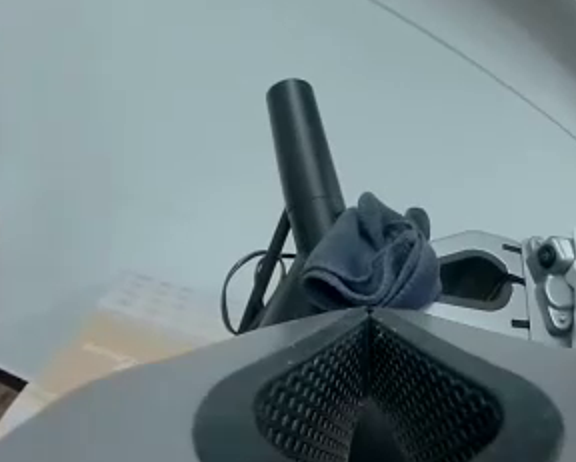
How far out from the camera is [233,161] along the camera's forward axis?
1.139 meters

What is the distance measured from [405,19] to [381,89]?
0.412 metres

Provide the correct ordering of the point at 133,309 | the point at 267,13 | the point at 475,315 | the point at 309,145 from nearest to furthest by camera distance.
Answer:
1. the point at 475,315
2. the point at 309,145
3. the point at 133,309
4. the point at 267,13

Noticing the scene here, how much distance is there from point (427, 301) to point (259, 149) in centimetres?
104.7

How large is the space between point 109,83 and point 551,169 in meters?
2.417

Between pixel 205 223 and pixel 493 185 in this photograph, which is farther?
pixel 493 185

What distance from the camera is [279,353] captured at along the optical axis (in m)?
0.091

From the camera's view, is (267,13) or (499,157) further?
(499,157)

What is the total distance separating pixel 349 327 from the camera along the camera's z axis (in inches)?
4.20

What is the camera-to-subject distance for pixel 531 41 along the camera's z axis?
1.274 metres

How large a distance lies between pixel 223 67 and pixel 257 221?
1.990 ft

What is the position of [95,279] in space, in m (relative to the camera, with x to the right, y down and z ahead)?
(-0.732, 0.203, 1.137)

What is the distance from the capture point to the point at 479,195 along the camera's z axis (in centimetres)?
136.1

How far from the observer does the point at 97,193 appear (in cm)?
108.4

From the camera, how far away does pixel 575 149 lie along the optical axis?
4.854 ft

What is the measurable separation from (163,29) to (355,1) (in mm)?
837

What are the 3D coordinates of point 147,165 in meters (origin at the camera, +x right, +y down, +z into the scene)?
(-0.523, -0.221, 1.094)

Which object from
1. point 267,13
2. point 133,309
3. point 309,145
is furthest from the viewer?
point 267,13

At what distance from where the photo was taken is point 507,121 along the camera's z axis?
1.327 meters

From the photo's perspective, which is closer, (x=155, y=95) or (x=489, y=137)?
(x=155, y=95)

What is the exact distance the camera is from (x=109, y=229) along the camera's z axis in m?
1.113

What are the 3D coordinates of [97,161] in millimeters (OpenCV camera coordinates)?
(-713, -223, 1062)

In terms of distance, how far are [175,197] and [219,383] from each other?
113.6cm
